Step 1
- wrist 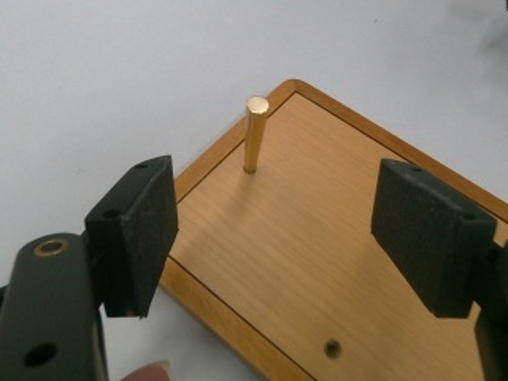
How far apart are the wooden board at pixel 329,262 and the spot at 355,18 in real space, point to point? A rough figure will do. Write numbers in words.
Eight inches

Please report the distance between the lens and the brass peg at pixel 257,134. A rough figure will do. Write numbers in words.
Five inches

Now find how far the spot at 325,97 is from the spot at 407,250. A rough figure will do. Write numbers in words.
Four inches

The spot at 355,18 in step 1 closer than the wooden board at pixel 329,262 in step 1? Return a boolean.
False

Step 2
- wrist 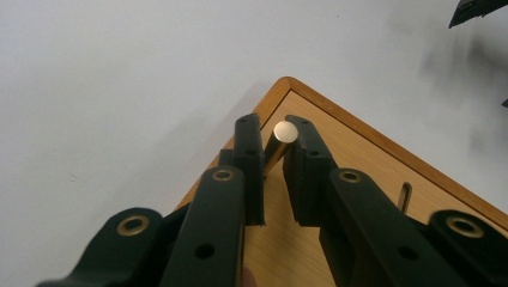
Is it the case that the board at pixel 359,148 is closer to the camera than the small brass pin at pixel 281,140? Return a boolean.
False

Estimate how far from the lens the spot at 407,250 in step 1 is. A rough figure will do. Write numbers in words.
Four inches

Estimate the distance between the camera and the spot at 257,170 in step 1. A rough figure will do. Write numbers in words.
Six inches

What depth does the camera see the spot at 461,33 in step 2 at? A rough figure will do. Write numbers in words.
Ten inches

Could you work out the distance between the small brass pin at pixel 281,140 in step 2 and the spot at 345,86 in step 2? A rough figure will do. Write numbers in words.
Five inches

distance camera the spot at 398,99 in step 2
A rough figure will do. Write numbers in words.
Seven inches

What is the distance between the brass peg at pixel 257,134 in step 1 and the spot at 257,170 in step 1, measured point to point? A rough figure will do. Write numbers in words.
One inch

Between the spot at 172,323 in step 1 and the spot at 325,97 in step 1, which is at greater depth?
The spot at 325,97 in step 1

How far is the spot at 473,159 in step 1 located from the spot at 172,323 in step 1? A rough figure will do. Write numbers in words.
Seven inches

